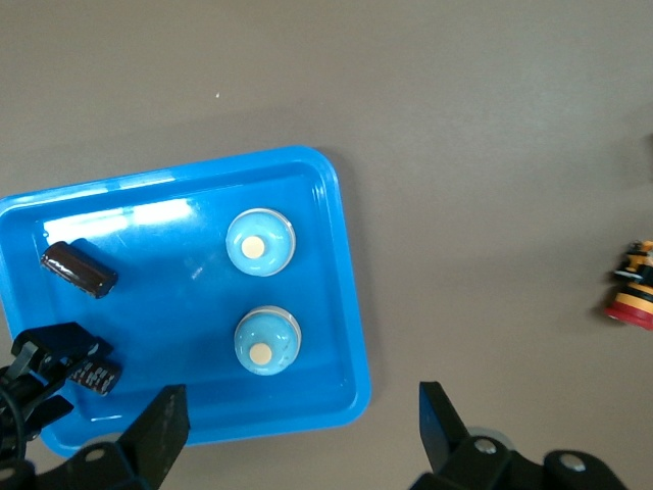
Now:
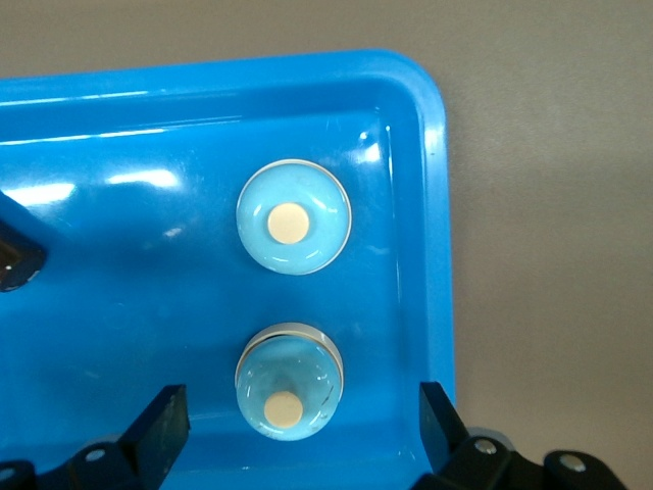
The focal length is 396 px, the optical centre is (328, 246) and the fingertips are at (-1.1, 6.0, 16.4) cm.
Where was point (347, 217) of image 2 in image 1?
[290, 239]
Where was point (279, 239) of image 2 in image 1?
[249, 256]
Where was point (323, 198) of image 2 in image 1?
[273, 231]
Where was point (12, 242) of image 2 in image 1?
[100, 269]
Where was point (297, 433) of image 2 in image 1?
[271, 368]
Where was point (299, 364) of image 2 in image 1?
[269, 328]
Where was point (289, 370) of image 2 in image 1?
[263, 331]
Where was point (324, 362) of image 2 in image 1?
[285, 326]
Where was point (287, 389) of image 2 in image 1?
[262, 342]
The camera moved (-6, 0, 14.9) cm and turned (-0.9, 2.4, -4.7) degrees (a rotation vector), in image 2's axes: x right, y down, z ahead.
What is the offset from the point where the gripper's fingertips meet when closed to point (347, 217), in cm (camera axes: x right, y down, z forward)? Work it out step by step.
In image 1: (290, 239)
Lens distortion: small
With the camera's turn undone = (290, 239) rotated by (0.9, -2.4, 4.7) degrees = (274, 229)
Shift in x = 274 - 347 = -73 px
Pixels from centre = 274 - 328 = -54 px
Depth = (focal length * move right - pixels from centre * move ahead) / shift = (396 * (-6) - (-54) * 14.9) / (-73) = (-2376 - (-804.6)) / (-73) = -1571.4 / (-73) = 21.5 cm
Right of the camera = (x - centre x) * depth / focal length = (347 - 328) * 21.5 / 396 = 1.0 cm
Down from the camera = (y - centre y) * depth / focal length = (217 - 246) * 21.5 / 396 = -1.6 cm
From the fingertips = (right, down, depth) - fingertips = (1.0, -1.6, 21.5) - (-1.1, 6.0, 16.4) = (2.1, -7.6, 5.1) cm
Between the fingers? no
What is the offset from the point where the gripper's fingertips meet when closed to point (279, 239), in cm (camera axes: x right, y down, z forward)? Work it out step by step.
In image 1: (249, 256)
Lens distortion: small
With the camera's turn undone = (249, 256) rotated by (0.9, -2.4, 4.7) degrees = (231, 243)
Shift in x = 231 - 279 = -48 px
Pixels from centre = 231 - 328 = -97 px
Depth = (focal length * move right - pixels from centre * move ahead) / shift = (396 * (-6) - (-97) * 14.9) / (-48) = (-2376 - (-1445.3)) / (-48) = -930.7 / (-48) = 19.4 cm
Right of the camera = (x - centre x) * depth / focal length = (279 - 328) * 19.4 / 396 = -2.4 cm
Down from the camera = (y - centre y) * depth / focal length = (239 - 246) * 19.4 / 396 = -0.3 cm
From the fingertips = (right, down, depth) - fingertips = (-2.4, -0.3, 19.4) - (-1.1, 6.0, 16.4) = (-1.3, -6.3, 3.0) cm
Between the fingers? no
